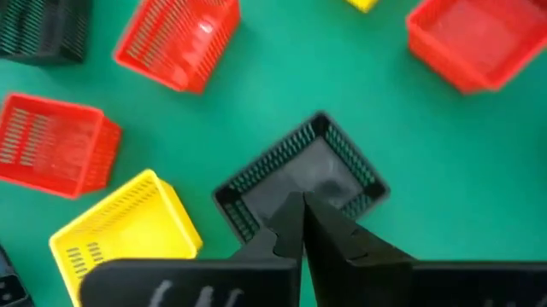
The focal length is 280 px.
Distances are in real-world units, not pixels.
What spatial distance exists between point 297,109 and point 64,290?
0.393m

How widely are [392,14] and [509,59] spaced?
138 mm

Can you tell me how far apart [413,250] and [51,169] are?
1.593 feet

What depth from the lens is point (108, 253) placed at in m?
0.357

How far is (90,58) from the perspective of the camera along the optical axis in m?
0.413

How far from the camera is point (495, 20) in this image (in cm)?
31.6

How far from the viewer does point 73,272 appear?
0.313 metres

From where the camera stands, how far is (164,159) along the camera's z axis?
37.0cm

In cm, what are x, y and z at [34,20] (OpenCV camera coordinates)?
(-37.3, -21.1, 42.8)

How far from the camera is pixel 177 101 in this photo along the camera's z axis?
14.88 inches

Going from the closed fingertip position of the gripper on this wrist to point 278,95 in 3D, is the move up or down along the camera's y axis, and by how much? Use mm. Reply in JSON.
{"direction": "up", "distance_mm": 94}

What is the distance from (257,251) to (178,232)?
326 millimetres

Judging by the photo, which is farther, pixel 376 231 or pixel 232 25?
pixel 232 25

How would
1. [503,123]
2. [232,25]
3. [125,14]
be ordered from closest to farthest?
[503,123] → [232,25] → [125,14]

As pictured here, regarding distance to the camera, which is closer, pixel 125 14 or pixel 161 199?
pixel 161 199

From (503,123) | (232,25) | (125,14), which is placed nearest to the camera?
(503,123)

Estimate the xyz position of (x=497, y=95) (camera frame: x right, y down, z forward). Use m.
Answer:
(0.254, -0.068, 0.311)

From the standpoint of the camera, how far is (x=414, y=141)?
32.0cm

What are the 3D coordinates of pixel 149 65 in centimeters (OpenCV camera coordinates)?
(-17.1, -12.3, 37.7)

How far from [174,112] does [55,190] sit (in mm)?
170

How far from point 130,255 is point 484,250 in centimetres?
41.8

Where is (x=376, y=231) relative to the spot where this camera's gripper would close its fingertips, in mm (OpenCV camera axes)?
(106, 69, 204)

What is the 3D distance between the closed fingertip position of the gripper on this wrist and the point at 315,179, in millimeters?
228

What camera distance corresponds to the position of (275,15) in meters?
0.371

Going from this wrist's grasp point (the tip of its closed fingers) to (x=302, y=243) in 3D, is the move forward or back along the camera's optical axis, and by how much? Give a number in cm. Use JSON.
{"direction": "back", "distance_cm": 4.4}

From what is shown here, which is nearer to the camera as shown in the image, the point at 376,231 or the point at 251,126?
the point at 376,231

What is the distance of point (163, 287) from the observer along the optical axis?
35mm
